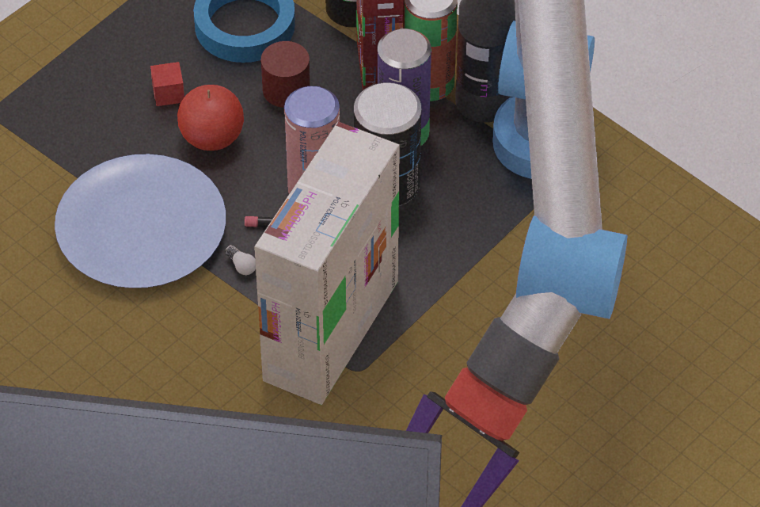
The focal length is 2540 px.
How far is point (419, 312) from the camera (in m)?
2.473
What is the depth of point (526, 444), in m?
2.379
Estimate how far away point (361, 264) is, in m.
2.358
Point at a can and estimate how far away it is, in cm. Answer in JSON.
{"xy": [439, 37], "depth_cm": 256.0}
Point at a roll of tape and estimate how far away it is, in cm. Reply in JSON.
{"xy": [239, 43], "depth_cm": 265.7}
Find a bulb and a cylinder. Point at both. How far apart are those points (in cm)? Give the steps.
Bulb: pixel (241, 260), depth ≈ 248.7 cm
Cylinder: pixel (283, 71), depth ≈ 260.2 cm
Offset across the image ≈ 19.6 cm
Depth offset = 260.2 - 248.7 = 11.5 cm
Straight-line distance = sqrt(offset across the image^2 + depth offset^2) = sqrt(19.6^2 + 11.5^2) = 22.7 cm
